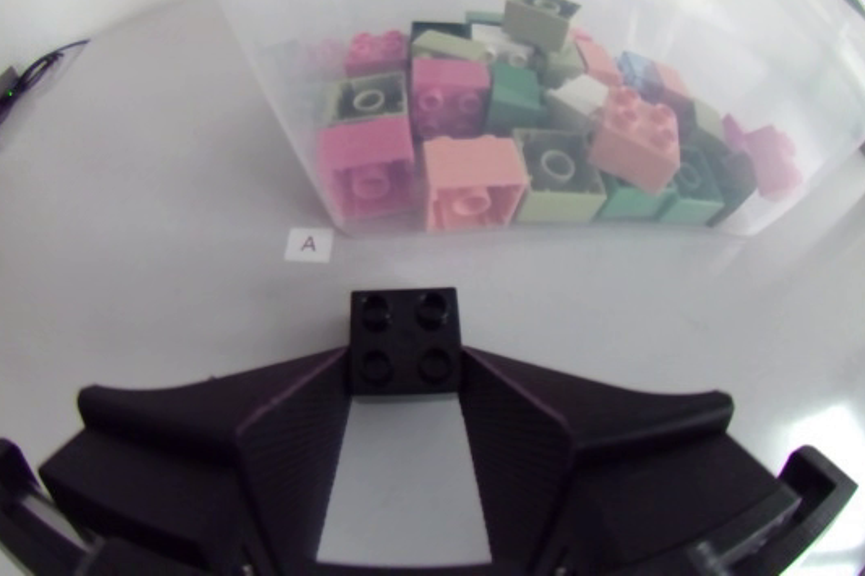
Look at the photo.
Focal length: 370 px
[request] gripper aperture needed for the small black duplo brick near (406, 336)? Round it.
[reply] I'd estimate 3 centimeters.
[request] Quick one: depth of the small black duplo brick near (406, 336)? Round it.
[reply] Estimated at 10 centimeters.
